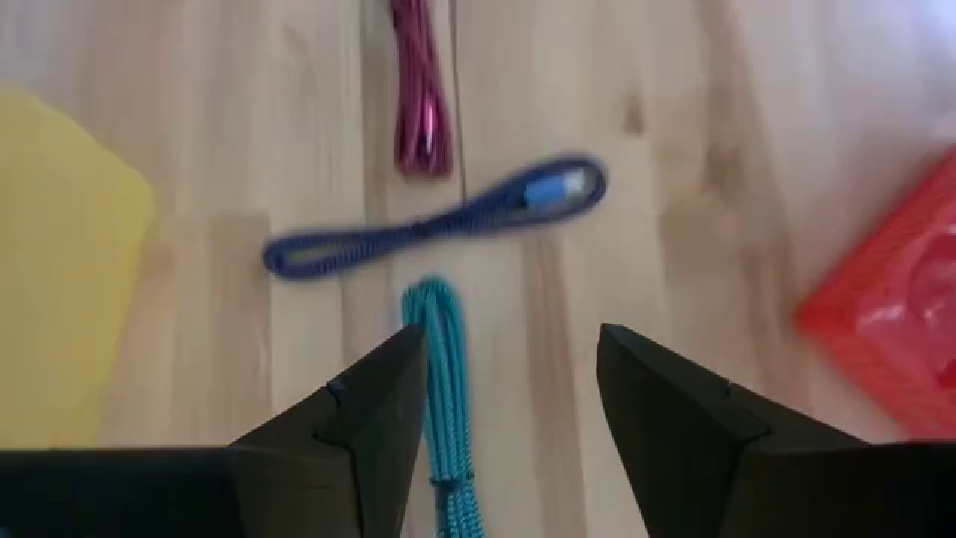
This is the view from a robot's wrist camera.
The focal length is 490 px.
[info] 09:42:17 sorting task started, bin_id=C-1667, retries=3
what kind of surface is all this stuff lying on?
a light wooden surface
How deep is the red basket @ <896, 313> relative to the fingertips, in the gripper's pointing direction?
0.078 m more.
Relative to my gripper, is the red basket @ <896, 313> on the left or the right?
Hmm, right.
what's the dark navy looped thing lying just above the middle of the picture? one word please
cable
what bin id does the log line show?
the bin id in the log is C-1667.
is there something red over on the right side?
yes, there is
